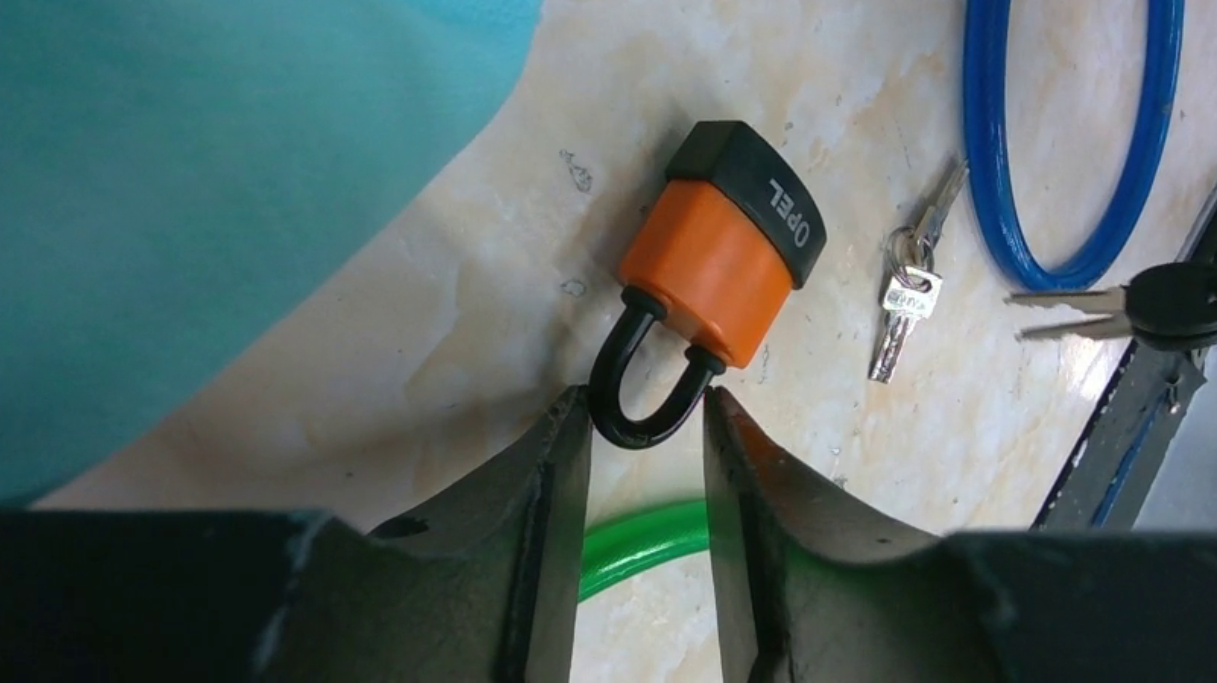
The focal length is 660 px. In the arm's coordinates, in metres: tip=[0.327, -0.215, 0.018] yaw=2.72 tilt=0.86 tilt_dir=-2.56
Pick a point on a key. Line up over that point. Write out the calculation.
Key: pixel (909, 302)
Going straight down, the gripper lands at: (613, 388)
Gap right in the picture ≈ 0.115 m
Gap up in the picture ≈ 0.012 m
Picture right, in the arm's axes = (cos(yaw), sin(yaw)) = (cos(2.72), sin(2.72)) = (-0.912, 0.409)
Picture up, in the arm's axes = (-sin(yaw), cos(yaw)) = (-0.409, -0.912)
Move = gap right · picture right + gap up · picture up = 0.115 · (-0.912, 0.409) + 0.012 · (-0.409, -0.912) = (-0.110, 0.036) m
Goal = tip + move = (0.327, -0.215) + (-0.110, 0.036) = (0.217, -0.179) m
Distance to move = √((-0.110)² + 0.036²) = 0.116 m
Already lined up (within 0.02 m)? 0.116 ≥ 0.02, so no
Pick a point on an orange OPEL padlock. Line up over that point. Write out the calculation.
Orange OPEL padlock: pixel (730, 242)
Going straight down, the gripper lands at: (613, 388)
Gap right in the picture ≈ 0.015 m
Gap up in the picture ≈ 0.037 m
Picture right, in the arm's axes = (cos(yaw), sin(yaw)) = (cos(2.72), sin(2.72)) = (-0.912, 0.409)
Picture up, in the arm's axes = (-sin(yaw), cos(yaw)) = (-0.409, -0.912)
Move = gap right · picture right + gap up · picture up = 0.015 · (-0.912, 0.409) + 0.037 · (-0.409, -0.912) = (-0.029, -0.028) m
Goal = tip + move = (0.327, -0.215) + (-0.029, -0.028) = (0.298, -0.243) m
Distance to move = √((-0.029)² + (-0.028)²) = 0.040 m
Already lined up (within 0.02 m)? 0.040 ≥ 0.02, so no
